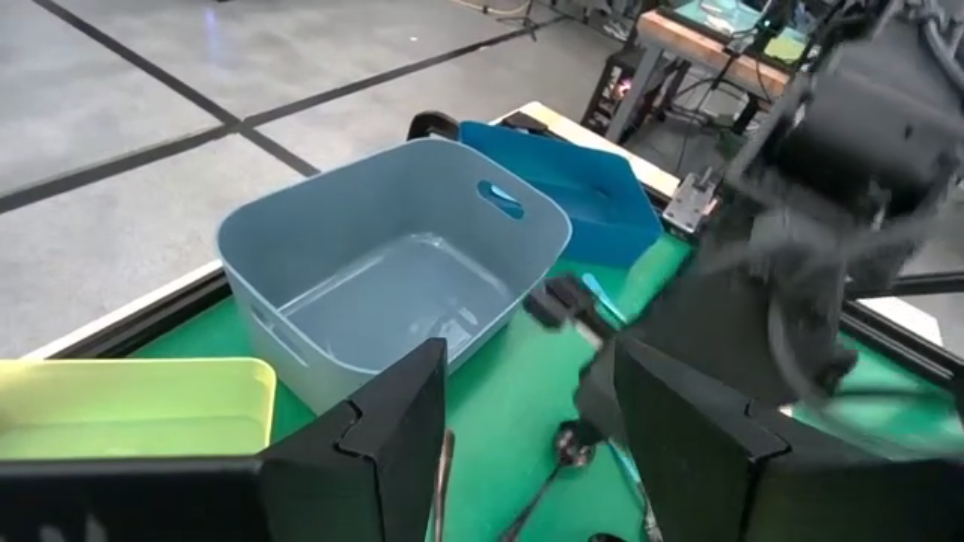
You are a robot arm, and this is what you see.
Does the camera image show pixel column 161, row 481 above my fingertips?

No.

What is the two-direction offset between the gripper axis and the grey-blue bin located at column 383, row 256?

To center the grey-blue bin located at column 383, row 256 on the tool axis, the gripper moves 12.2cm left and 10.3cm down.

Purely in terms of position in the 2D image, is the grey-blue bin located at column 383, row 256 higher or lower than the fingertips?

The grey-blue bin located at column 383, row 256 is higher in the 2D image.

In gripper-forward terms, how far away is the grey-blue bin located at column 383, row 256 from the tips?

In the pointing direction, the distance still to close between the jaws and the grey-blue bin located at column 383, row 256 is 39.7cm.

